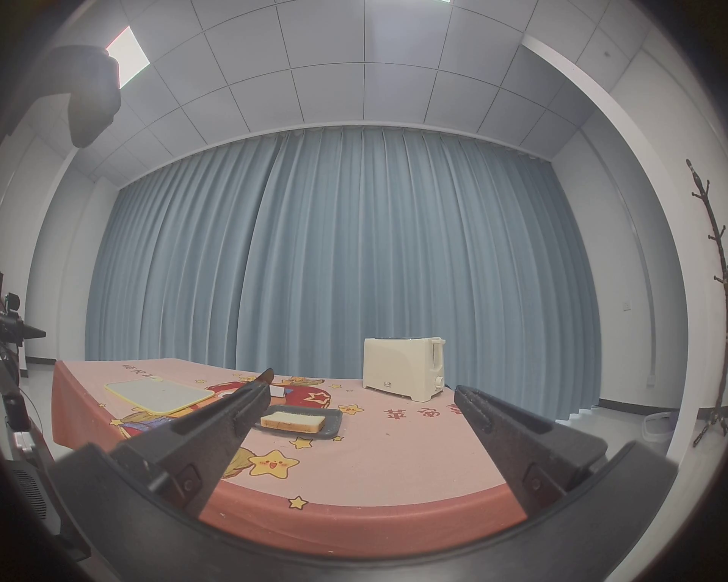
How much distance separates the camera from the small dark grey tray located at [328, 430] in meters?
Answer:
0.28 metres
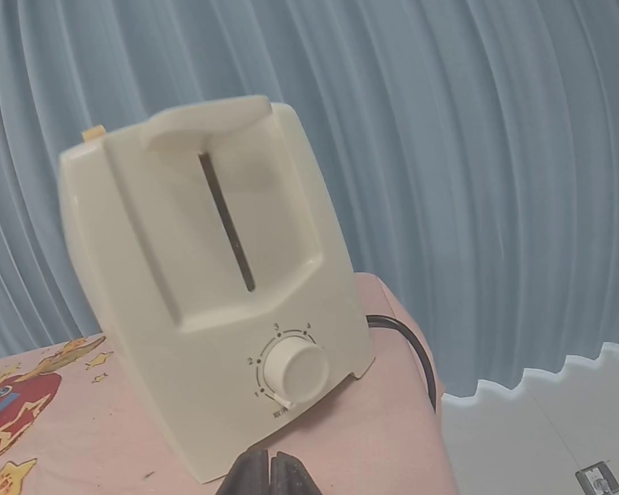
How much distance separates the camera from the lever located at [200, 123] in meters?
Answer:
0.09 metres
